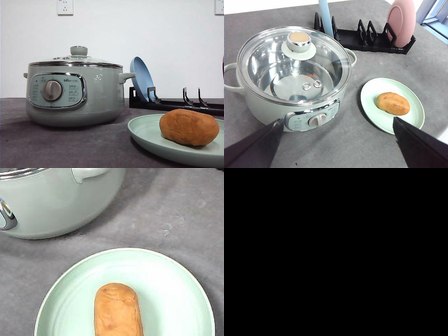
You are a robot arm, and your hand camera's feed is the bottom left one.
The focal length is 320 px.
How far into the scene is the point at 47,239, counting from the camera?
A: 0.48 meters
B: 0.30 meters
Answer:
A
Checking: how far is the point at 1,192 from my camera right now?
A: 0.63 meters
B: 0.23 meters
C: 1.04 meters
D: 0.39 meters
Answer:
D
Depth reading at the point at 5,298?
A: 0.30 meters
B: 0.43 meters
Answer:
B
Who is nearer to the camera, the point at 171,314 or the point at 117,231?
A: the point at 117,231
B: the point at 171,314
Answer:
B
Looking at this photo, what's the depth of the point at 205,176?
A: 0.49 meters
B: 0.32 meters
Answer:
A
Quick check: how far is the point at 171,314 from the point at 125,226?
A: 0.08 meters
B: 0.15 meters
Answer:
B
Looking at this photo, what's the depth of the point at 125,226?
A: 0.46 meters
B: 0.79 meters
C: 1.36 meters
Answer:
A
